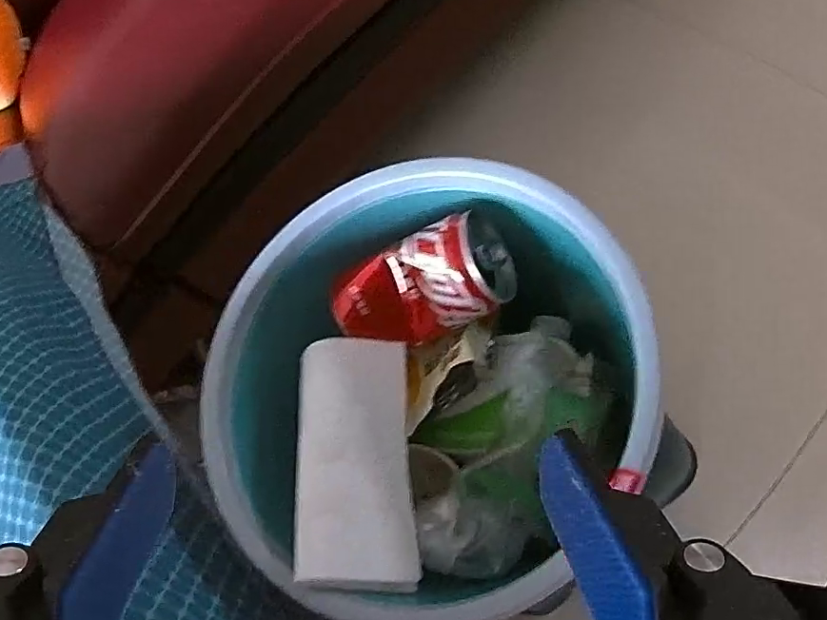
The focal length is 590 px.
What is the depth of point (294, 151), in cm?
67.3
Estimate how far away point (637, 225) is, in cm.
67.7
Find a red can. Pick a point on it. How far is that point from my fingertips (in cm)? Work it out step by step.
Where the fingertips would meet: at (362, 450), depth ≈ 12.9 cm
Red can: at (447, 276), depth ≈ 29.3 cm
Forward = object depth − fingertip depth = 29.3 − 12.9 = 16.4 cm
Right of the fingertips ≈ 4.4 cm
Down from the fingertips ≈ -4.3 cm
Distance = √(forward² + right² + down²) = √(16.4² + 4.4² + (-4.3)²) = 17.5 cm
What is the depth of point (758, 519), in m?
0.483
